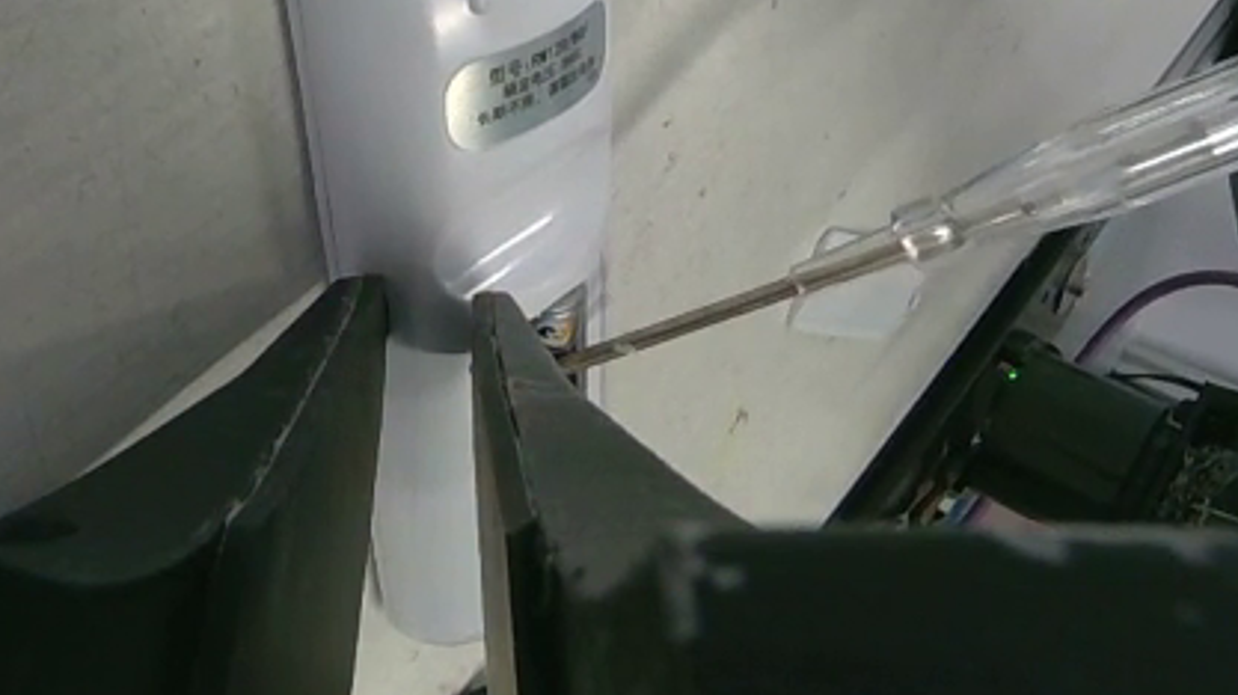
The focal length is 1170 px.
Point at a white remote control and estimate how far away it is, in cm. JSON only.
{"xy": [440, 16], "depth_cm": 12.8}
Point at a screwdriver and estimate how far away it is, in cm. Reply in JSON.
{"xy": [1123, 149], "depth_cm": 15.0}
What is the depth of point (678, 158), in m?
0.218
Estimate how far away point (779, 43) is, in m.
0.231
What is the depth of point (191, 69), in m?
0.129
